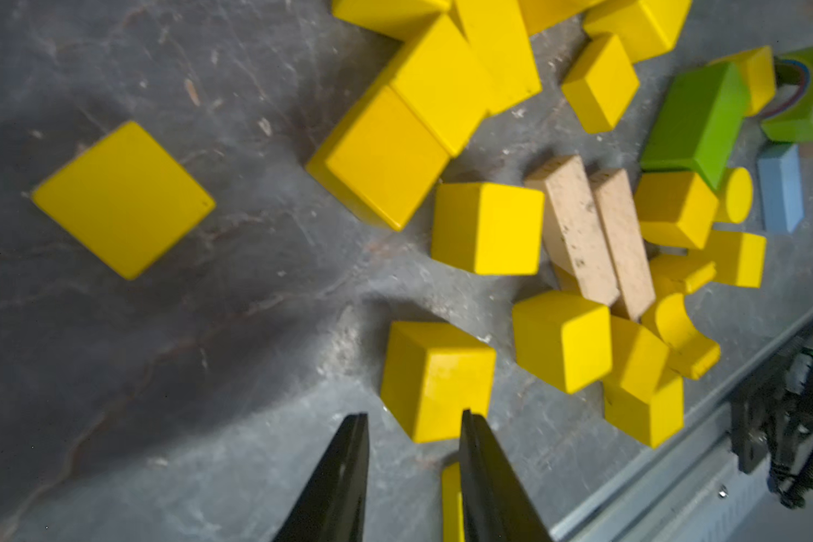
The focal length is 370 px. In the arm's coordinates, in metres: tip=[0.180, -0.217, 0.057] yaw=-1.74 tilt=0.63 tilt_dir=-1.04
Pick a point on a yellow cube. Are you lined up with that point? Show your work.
Yellow cube: pixel (437, 379)
Going straight down, the gripper lands at: (350, 366)
Offset right in the image ≈ 0.019 m
Offset up in the image ≈ 0.003 m
Image right, in the arm's axes = (cos(yaw), sin(yaw)) = (cos(-1.74), sin(-1.74)) = (-0.168, -0.986)
Image up, in the arm's axes = (-sin(yaw), cos(yaw)) = (0.986, -0.168)
Move = offset right · image right + offset up · image up = 0.019 · (-0.168, -0.986) + 0.003 · (0.986, -0.168) = (0.000, -0.019) m
Goal = tip + move = (0.180, -0.217) + (0.000, -0.019) = (0.180, -0.236) m
Length of the move = √(0.000² + (-0.019)²) = 0.019 m
Lined up (within 0.02 m)? 0.019 < 0.02, so yes
